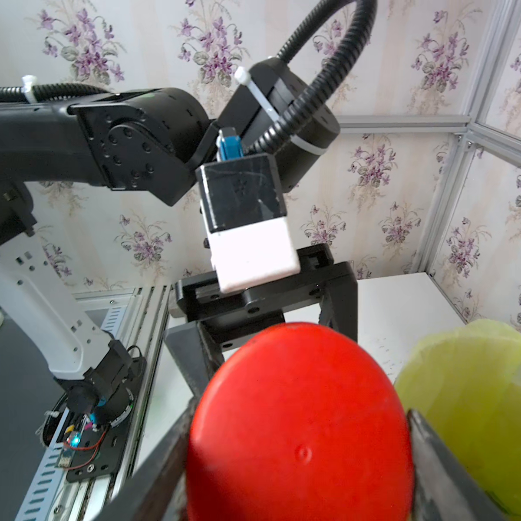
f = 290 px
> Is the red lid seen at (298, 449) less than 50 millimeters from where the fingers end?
Yes
